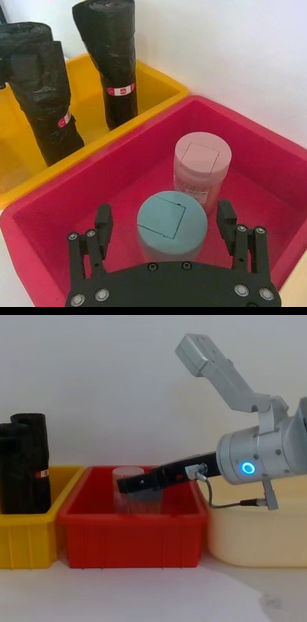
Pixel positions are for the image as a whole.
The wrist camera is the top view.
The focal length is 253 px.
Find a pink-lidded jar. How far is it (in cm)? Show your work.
Position in the image: (201, 160)
Opposite edges: (173, 157), (224, 178)
Size in pixels = √((224 − 173)² + (178 − 157)²) = 55 px
Actual size ≈ 4.7 cm
Depth = focal length × actual size ÷ size in pixels = 253 × 4.7 ÷ 55 = 21.6 cm
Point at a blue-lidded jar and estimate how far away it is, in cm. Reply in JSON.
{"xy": [172, 242], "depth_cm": 16.4}
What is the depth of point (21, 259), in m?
0.169
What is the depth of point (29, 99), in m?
0.223
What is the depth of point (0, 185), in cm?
29.1
